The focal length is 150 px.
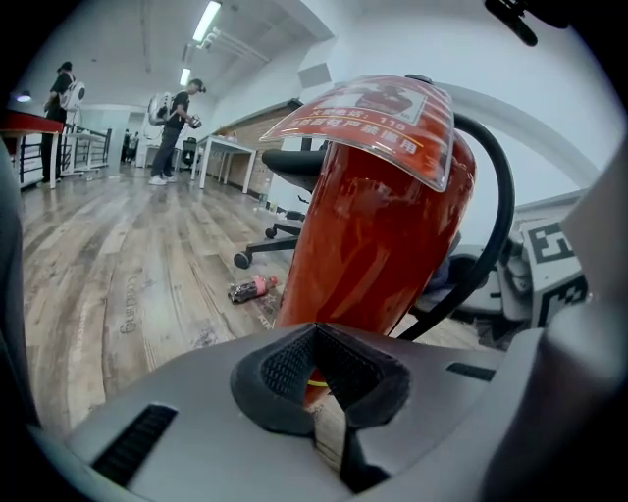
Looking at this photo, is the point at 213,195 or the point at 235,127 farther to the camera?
the point at 235,127

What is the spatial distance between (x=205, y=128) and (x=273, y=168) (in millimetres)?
5465

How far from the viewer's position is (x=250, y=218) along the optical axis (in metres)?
1.14

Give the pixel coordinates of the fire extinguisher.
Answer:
(373, 226)

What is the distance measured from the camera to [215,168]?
330.4 centimetres

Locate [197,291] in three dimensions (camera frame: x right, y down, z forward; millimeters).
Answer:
(-331, 119, 350)

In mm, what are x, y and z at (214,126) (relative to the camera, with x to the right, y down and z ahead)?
(-2979, -3699, 3147)

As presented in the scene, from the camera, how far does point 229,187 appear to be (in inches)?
96.04

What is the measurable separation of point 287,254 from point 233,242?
27.9 centimetres

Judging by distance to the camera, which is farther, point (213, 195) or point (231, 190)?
point (231, 190)

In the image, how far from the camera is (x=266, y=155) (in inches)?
19.66

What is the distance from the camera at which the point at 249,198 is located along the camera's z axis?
1945 mm

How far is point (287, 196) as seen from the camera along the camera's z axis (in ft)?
4.78

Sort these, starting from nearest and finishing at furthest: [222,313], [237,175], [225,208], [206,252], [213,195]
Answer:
1. [222,313]
2. [206,252]
3. [225,208]
4. [213,195]
5. [237,175]

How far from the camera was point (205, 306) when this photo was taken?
1.053ft

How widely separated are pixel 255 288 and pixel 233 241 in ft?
1.34

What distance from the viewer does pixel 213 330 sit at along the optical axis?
0.898 feet

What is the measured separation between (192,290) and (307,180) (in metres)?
0.46
